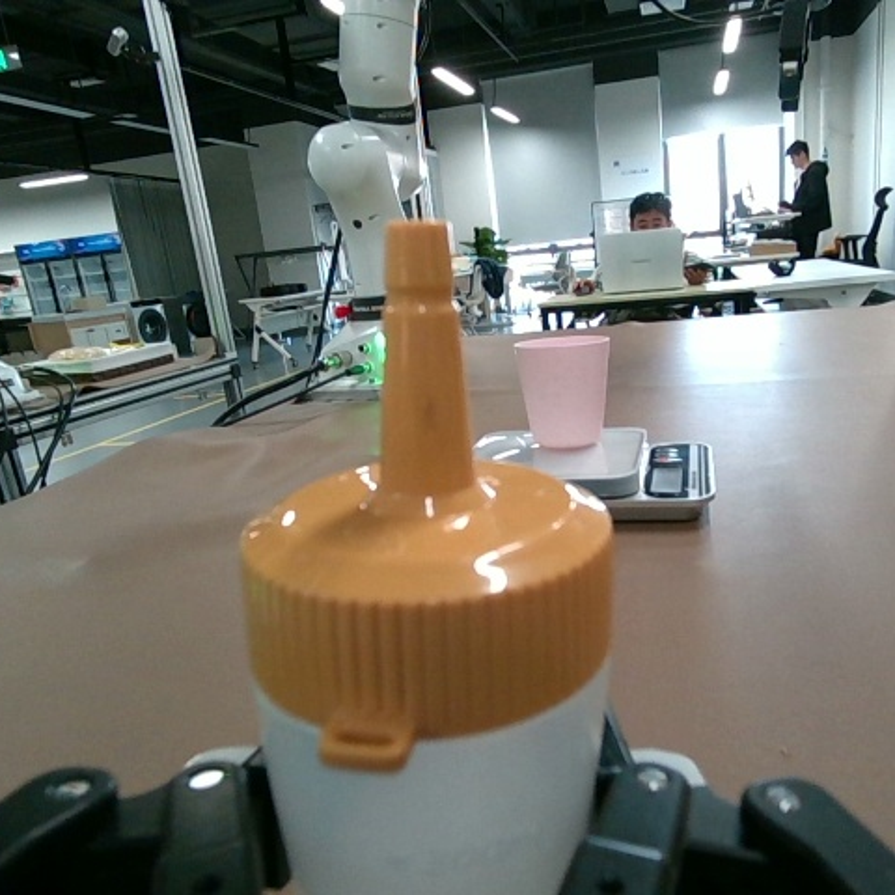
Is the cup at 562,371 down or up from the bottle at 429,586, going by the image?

up

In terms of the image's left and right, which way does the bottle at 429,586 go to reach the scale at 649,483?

right

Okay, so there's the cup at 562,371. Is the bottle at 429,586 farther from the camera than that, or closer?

closer

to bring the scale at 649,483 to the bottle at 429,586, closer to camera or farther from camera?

closer

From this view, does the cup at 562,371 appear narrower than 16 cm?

Yep

